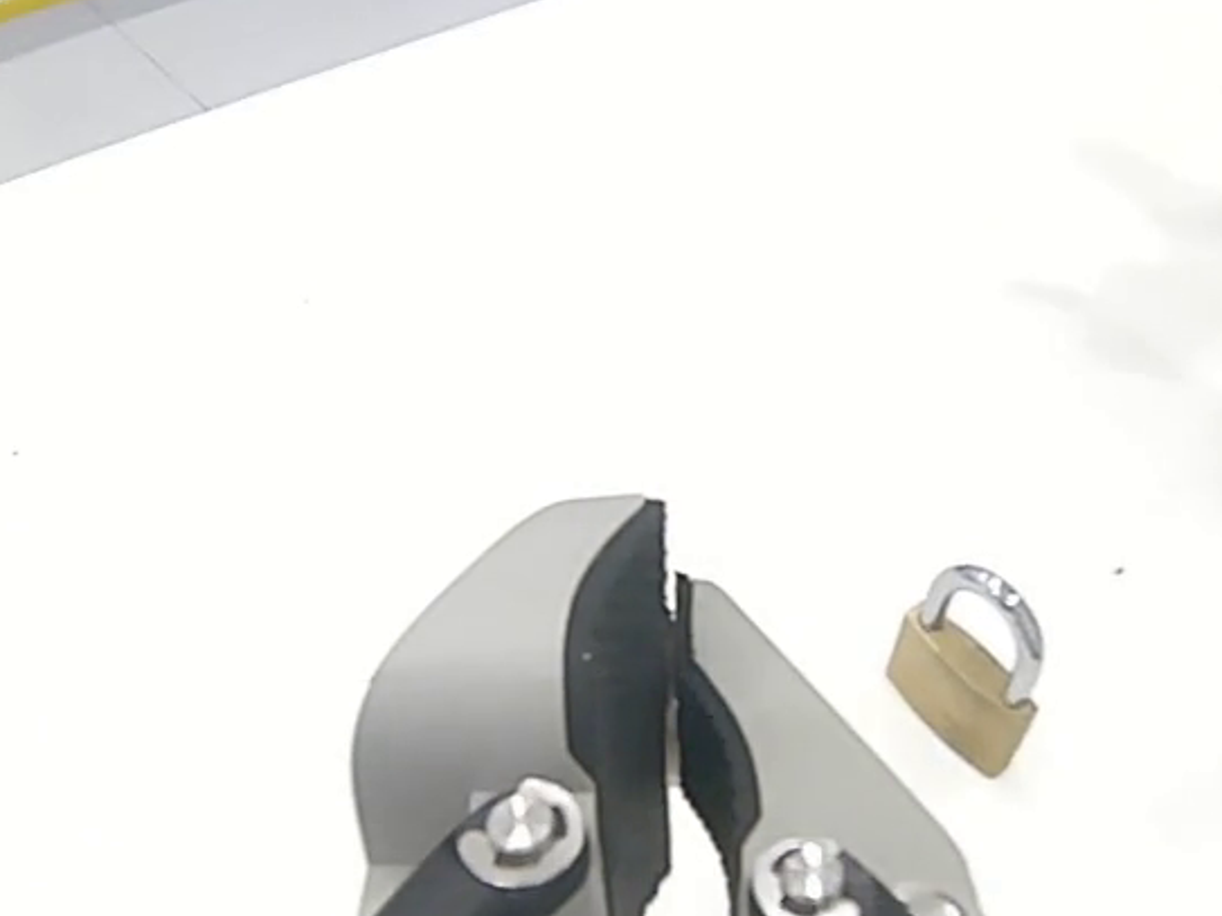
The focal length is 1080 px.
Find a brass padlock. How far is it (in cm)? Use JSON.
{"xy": [966, 683], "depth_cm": 29.1}
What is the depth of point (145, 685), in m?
0.317
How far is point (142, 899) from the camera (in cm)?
27.9
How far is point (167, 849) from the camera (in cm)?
28.8
